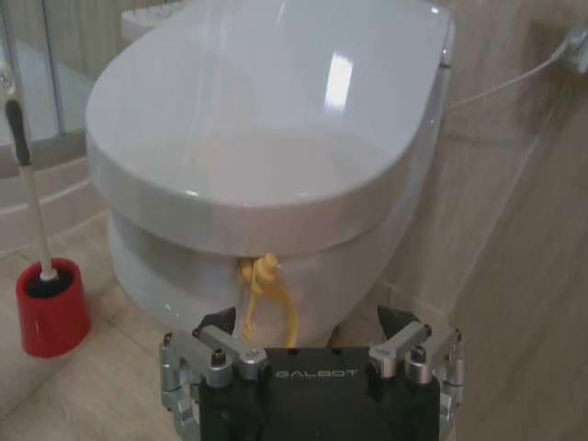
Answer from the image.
Please determine whether point (547,336) is closer to the camera than point (461,63). Answer yes or no.

Yes.

From this vantage point, how far off is point (515,84)? Tell me briefly.

From where the picture was taken, point (515,84) is about 25.4 in away.

Measure point (527,107) to point (451,96), straight line. Tell me briefly.

The real-world distance between point (527,107) and point (451,96) is approximately 6.0 in.

